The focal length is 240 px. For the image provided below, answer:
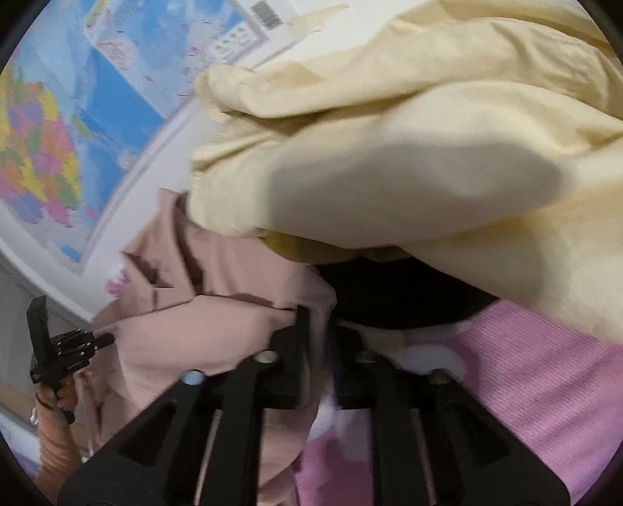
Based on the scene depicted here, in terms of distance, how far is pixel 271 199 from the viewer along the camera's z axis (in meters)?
0.083

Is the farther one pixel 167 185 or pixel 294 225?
pixel 167 185

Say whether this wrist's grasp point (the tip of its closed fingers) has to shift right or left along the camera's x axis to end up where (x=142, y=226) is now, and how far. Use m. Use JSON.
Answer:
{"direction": "left", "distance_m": 0.215}

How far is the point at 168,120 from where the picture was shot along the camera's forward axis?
175 millimetres

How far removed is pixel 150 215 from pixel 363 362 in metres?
0.280

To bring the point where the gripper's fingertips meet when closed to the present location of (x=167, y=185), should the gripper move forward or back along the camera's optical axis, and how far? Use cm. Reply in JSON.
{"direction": "forward", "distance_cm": 9.0}

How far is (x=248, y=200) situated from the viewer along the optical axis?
0.095 m

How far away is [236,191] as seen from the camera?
10.1cm

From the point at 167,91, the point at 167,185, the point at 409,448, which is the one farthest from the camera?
the point at 167,185

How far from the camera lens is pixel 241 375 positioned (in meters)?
0.066

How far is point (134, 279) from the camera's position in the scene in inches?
10.17

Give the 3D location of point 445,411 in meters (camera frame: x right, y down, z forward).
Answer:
(0.036, 0.042, 0.048)

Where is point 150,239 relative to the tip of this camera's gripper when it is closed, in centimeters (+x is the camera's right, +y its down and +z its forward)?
(-21.0, -5.8, 12.7)

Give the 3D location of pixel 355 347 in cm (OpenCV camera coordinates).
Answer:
(1.6, 3.4, 8.4)

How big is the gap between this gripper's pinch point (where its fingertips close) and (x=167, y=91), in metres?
0.238

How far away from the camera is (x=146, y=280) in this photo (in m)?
0.256

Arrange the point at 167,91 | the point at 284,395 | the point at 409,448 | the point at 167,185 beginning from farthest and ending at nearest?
the point at 167,185 > the point at 167,91 > the point at 284,395 > the point at 409,448

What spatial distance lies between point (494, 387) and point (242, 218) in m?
0.172

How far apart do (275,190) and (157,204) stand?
8.86 inches

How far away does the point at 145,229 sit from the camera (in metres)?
0.247

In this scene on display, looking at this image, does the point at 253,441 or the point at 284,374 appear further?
the point at 284,374

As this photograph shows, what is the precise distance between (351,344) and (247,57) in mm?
232

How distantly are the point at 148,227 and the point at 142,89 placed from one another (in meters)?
0.168

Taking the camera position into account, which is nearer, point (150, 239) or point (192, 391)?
point (192, 391)

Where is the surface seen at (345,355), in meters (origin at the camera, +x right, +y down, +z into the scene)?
(0.012, 0.035, 0.080)

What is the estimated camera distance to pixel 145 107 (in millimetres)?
158
